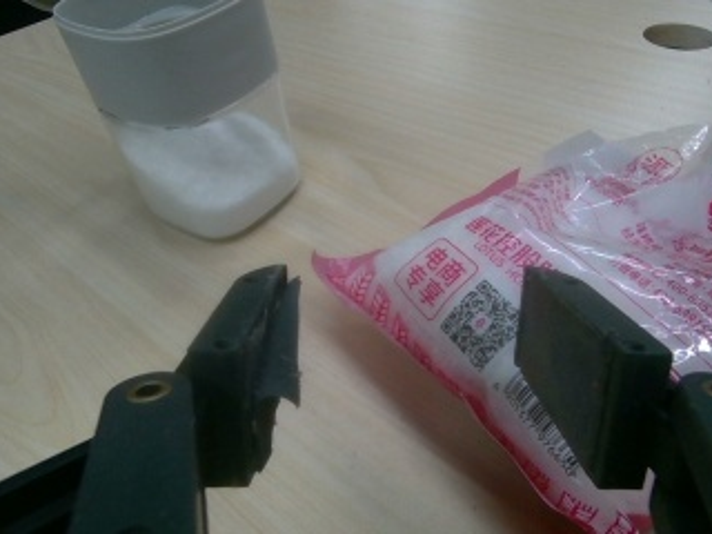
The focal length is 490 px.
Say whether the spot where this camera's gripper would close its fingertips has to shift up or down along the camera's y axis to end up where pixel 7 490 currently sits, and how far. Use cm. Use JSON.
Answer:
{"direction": "down", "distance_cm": 2.1}

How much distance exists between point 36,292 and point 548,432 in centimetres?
23.9

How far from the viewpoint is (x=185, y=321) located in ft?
0.71

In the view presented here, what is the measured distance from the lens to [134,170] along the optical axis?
23.5cm

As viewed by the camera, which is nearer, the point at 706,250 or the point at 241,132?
the point at 706,250

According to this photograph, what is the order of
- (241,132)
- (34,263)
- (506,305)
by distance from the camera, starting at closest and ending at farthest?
(506,305) < (241,132) < (34,263)

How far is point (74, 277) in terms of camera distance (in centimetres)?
24.4

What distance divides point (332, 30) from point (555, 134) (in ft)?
0.77

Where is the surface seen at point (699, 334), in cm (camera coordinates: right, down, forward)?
(8.9, 1.8, 12.4)

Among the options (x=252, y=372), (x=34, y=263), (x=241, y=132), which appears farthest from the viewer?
(x=34, y=263)

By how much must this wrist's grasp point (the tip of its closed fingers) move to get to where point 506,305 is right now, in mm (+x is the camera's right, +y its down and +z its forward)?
(36, 5, 33)

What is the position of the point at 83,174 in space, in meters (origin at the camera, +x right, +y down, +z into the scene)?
(-0.172, -0.059, 0.306)

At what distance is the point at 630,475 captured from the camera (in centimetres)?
7.0

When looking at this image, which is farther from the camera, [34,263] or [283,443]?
[34,263]

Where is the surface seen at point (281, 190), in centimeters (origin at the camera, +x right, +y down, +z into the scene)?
(-3.9, -4.1, 25.6)

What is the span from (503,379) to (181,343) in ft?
0.45

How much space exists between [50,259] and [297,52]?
254 mm

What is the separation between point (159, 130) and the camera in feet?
0.66

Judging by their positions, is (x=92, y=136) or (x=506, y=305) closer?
(x=506, y=305)

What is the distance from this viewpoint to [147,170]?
0.23m

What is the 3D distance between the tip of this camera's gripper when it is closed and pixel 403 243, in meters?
0.07

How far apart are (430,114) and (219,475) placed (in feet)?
0.94

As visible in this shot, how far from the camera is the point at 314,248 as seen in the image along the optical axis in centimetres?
24.1

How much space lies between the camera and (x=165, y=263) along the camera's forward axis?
0.800ft

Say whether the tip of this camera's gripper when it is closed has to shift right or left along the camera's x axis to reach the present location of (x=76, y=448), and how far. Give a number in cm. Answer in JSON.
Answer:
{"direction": "left", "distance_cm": 4.7}

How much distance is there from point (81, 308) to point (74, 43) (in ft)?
0.38

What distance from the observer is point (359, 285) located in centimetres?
18.8
